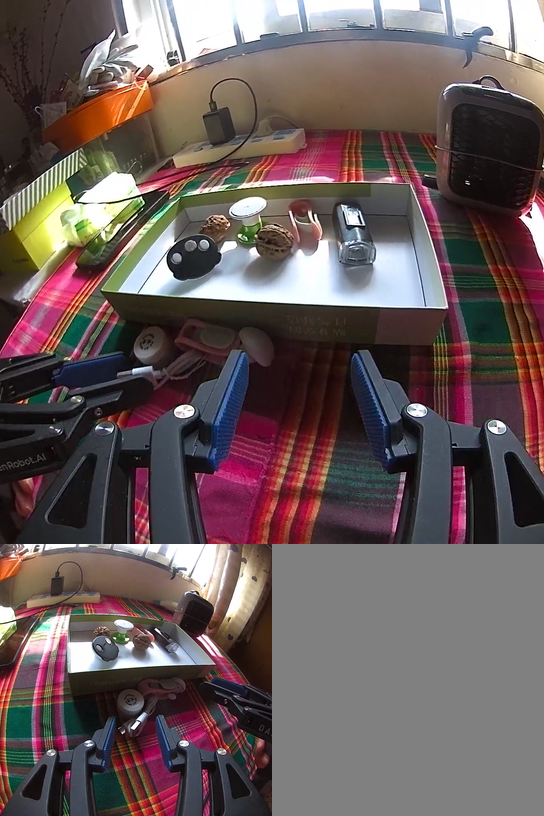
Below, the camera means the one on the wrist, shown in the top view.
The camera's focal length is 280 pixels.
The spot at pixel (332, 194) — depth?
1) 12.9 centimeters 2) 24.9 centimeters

2

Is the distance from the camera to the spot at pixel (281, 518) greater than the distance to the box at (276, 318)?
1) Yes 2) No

2

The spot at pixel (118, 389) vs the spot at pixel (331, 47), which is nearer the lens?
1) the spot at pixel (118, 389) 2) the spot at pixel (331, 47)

1

